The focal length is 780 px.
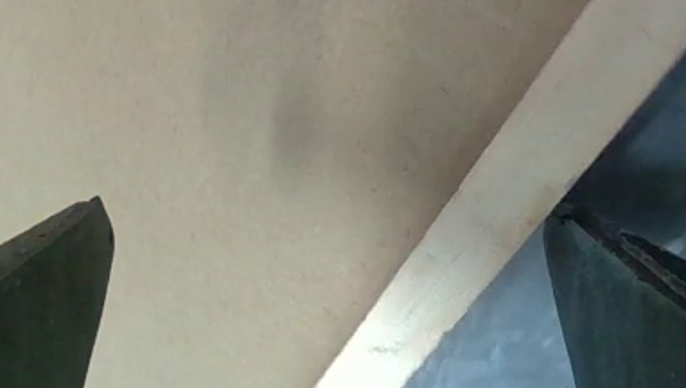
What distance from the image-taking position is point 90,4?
0.659ft

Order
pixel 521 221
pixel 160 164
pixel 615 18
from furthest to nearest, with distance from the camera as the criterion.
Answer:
pixel 160 164
pixel 521 221
pixel 615 18

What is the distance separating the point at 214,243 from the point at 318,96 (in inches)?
2.34

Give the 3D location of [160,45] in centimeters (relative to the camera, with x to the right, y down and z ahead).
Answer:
(-4.6, -3.7, 19.2)

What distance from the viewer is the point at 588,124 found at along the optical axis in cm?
13.9

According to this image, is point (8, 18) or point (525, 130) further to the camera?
point (8, 18)

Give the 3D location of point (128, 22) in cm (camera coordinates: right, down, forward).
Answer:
(-5.5, -4.4, 19.5)

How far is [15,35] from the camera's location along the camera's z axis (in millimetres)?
224

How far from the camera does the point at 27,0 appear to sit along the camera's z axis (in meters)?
0.214

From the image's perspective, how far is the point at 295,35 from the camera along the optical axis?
0.168m

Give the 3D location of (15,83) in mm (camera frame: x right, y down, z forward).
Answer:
(-100, -34, 233)

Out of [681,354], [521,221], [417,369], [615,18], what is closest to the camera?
[681,354]

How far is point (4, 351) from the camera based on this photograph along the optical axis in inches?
4.02

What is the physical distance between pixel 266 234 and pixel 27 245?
8.5 centimetres

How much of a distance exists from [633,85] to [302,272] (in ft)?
0.311

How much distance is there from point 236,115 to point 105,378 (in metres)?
0.126

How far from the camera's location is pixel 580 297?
130 millimetres

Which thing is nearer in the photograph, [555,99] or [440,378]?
[555,99]

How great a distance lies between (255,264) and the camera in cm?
20.4

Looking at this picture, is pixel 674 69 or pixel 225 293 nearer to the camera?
pixel 674 69

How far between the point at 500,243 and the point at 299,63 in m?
0.058

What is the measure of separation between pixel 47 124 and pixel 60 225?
0.380 ft

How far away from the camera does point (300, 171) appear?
0.598 ft
